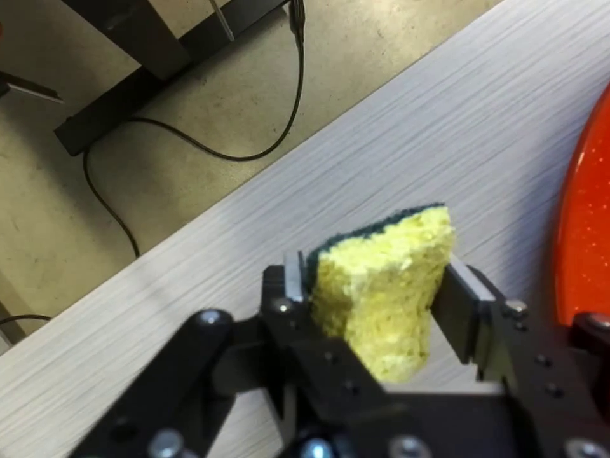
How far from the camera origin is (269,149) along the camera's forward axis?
1.17 meters

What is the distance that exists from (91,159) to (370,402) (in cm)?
120.1

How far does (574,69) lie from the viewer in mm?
198

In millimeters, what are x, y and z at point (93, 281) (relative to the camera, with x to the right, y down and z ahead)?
(-546, 135, 1173)

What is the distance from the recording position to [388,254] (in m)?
0.14

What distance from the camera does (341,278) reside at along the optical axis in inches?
5.44

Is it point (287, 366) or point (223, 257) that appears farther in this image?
point (223, 257)

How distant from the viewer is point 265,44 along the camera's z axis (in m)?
1.14

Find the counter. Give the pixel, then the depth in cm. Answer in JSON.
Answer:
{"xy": [444, 127], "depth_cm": 19.8}

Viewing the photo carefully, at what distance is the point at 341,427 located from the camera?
7.7 cm

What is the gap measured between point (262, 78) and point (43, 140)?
1.845 ft

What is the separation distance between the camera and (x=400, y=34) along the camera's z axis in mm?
1158

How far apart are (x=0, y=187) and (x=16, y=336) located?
1.218 ft

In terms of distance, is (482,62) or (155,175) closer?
(482,62)

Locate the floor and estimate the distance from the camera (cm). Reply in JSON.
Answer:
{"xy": [229, 109], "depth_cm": 115.2}

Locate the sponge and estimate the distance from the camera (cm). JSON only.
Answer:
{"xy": [391, 306], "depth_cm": 14.7}

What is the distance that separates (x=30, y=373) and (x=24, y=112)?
1116 mm

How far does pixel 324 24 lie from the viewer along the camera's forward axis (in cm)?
114.4

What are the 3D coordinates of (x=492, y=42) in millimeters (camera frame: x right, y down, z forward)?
(76, -76, 195)

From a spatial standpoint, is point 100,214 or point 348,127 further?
point 100,214
